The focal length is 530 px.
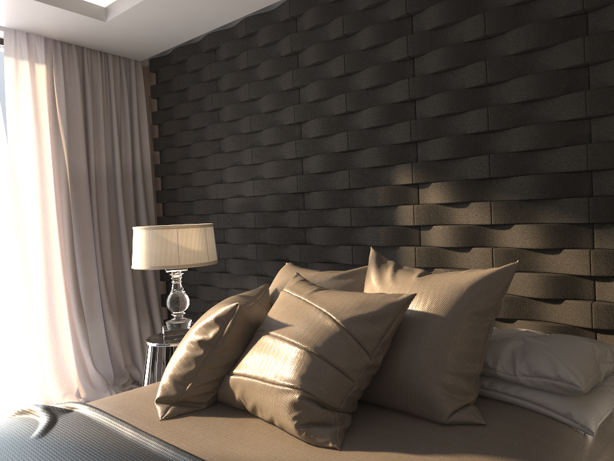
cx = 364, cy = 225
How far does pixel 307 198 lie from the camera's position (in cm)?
302

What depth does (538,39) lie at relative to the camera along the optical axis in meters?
2.07

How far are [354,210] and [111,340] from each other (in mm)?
2162

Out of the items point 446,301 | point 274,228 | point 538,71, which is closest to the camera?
point 446,301

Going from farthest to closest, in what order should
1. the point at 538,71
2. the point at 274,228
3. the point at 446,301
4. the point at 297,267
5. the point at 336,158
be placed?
the point at 274,228, the point at 336,158, the point at 297,267, the point at 538,71, the point at 446,301

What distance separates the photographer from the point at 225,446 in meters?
1.51

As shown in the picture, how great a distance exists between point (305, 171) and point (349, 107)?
0.49 metres

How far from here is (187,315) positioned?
3.88 meters

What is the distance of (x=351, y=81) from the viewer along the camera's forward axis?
277 cm

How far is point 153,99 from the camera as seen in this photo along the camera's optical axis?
417 centimetres

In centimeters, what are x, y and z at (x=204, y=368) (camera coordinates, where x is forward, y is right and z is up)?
(179, -54, -49)

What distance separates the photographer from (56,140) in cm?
350

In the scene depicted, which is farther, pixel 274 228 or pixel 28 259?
pixel 28 259

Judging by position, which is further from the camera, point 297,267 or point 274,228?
point 274,228

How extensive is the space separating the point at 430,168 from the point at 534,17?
76cm

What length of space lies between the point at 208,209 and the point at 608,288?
8.50 ft

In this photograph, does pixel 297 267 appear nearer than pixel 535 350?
No

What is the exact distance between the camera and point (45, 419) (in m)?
1.71

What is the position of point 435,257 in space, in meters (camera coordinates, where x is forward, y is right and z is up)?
(2.45, 0.33, -0.15)

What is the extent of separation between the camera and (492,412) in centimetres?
167

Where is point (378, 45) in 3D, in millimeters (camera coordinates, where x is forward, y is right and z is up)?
(2625, 66, 891)

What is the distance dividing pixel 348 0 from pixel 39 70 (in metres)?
2.14

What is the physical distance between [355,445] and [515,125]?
1401mm
